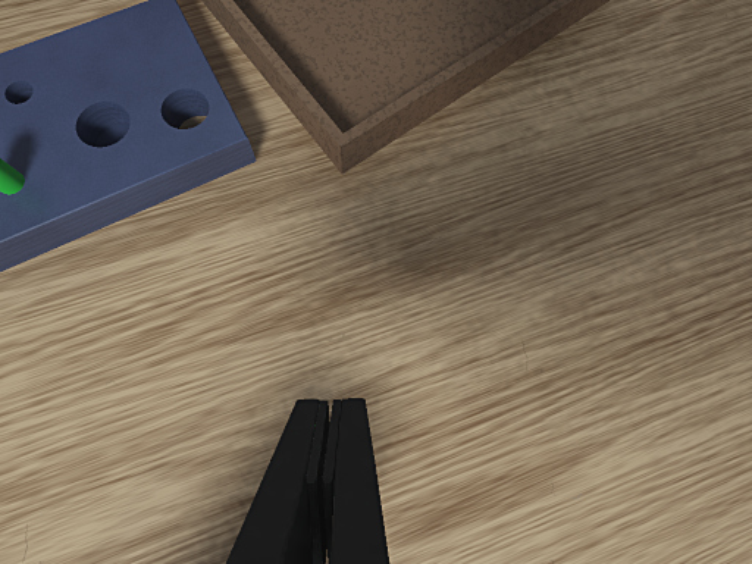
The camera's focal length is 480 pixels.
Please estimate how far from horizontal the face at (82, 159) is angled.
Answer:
0 degrees
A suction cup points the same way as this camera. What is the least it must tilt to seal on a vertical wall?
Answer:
74 degrees
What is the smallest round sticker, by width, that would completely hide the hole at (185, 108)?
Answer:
1.9 centimeters
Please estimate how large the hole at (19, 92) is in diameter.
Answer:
1.1 centimeters
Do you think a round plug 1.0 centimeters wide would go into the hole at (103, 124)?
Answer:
Yep
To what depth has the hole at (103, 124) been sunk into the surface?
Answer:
1.5 centimeters
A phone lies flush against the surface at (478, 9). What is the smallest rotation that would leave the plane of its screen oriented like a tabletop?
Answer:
0 degrees
